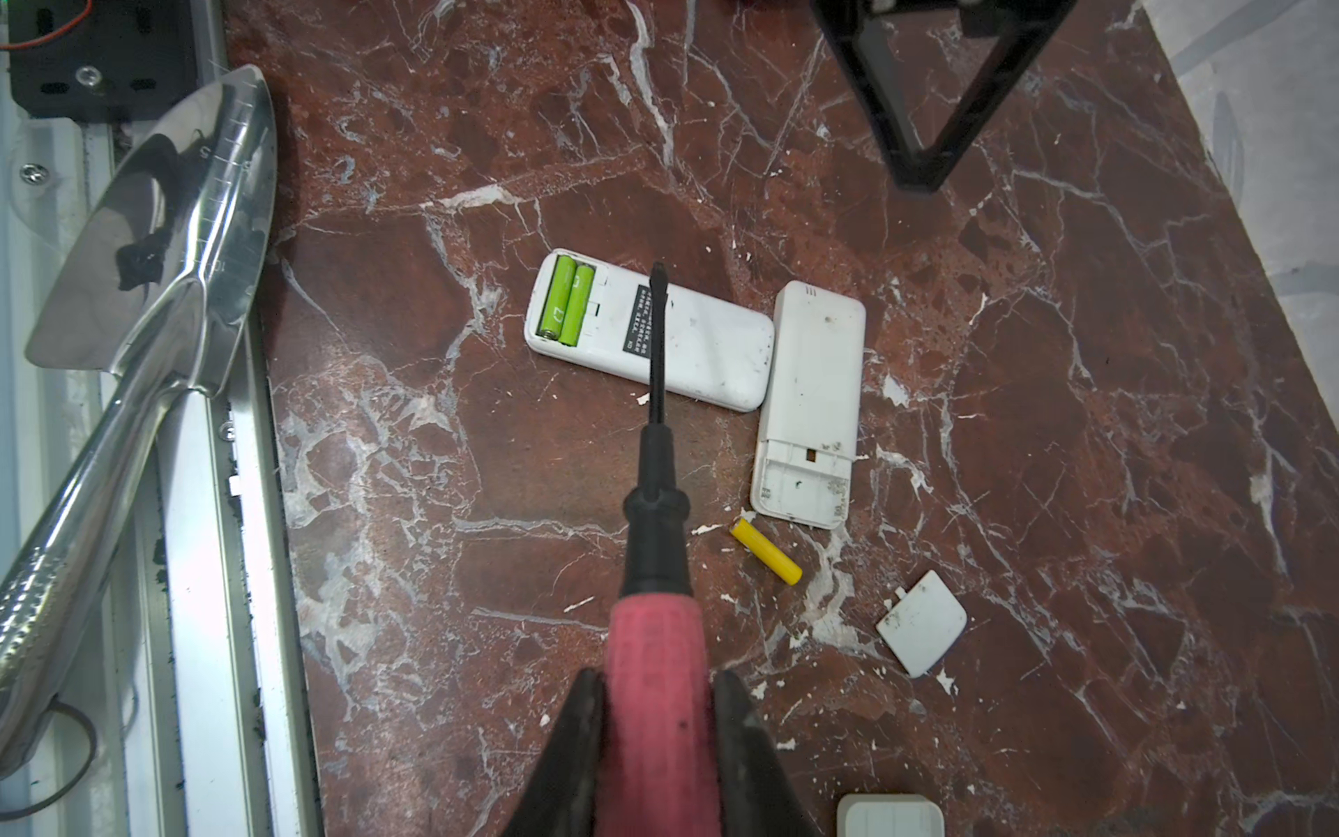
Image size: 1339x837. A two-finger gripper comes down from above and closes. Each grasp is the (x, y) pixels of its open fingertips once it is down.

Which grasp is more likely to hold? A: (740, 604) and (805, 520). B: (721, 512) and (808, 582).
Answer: B

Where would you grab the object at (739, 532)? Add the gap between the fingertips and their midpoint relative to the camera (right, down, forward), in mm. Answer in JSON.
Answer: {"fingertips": [[729, 509], [797, 590]], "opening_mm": 55, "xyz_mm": [60, 65, 257]}

